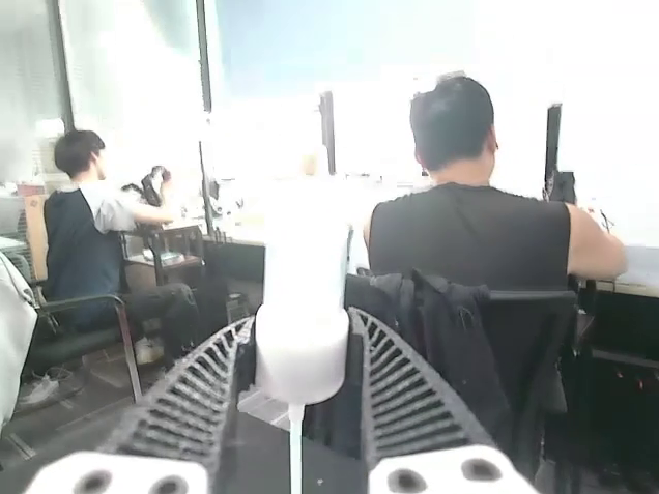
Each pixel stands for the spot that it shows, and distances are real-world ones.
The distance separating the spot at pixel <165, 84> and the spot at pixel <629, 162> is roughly 2626 mm.
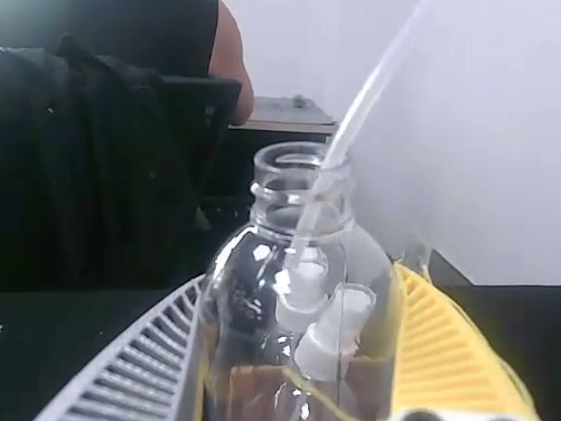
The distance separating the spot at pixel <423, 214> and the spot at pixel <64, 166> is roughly 1192 mm.
